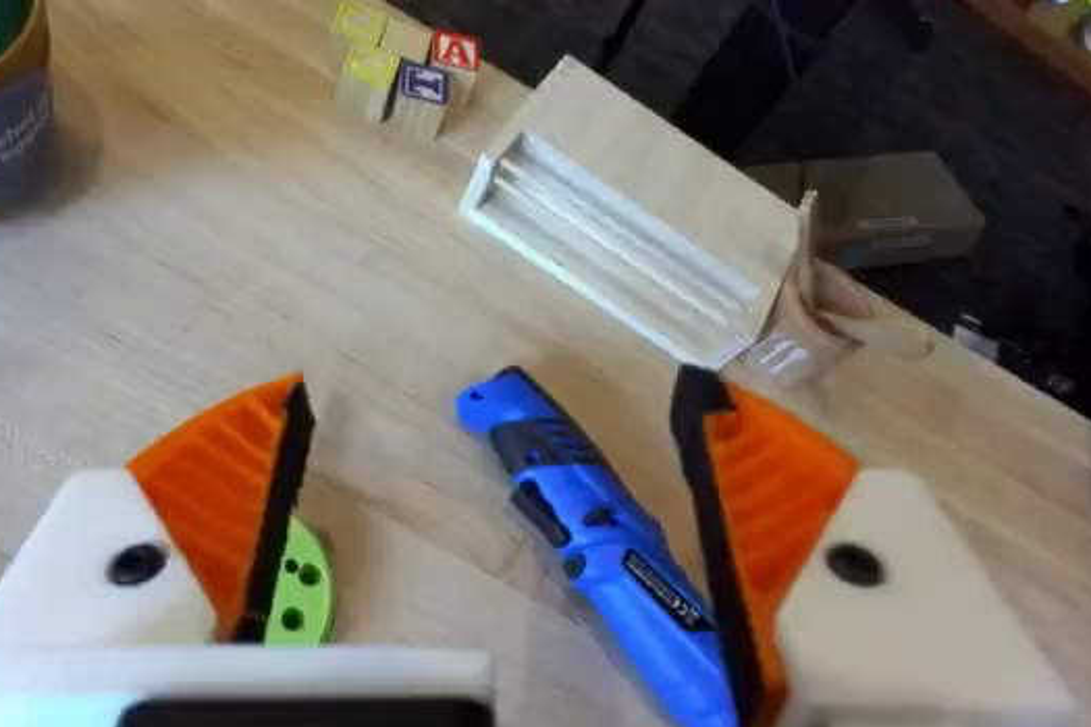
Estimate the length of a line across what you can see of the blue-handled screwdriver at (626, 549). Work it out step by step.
Real size: about 4.8 cm
Endpoints: (573, 589), (659, 526)
Size in pixels = sqrt((659 - 573)^2 + (589 - 526)^2) = 107 px
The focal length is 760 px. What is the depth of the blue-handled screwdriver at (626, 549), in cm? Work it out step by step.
Depth = focal length * real size / size in pixels = 760 * 4.8 / 107 = 34.1 cm
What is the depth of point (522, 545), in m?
0.383
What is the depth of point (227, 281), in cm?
40.3
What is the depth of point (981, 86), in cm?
248.3
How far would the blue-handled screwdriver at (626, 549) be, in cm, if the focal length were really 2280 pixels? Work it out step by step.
Depth = focal length * real size / size in pixels = 2280 * 4.8 / 107 = 102.3 cm
